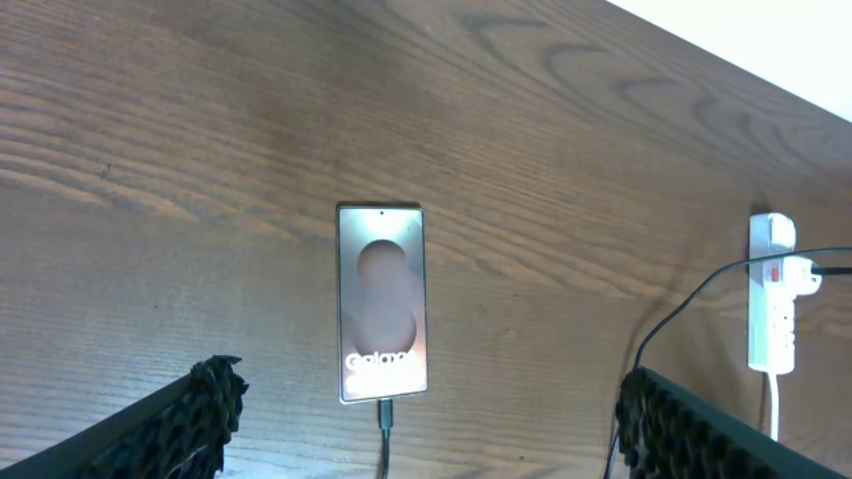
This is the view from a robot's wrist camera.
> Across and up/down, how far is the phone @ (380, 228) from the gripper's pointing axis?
left by 43 millimetres, down by 84 millimetres
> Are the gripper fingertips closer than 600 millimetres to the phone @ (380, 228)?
yes
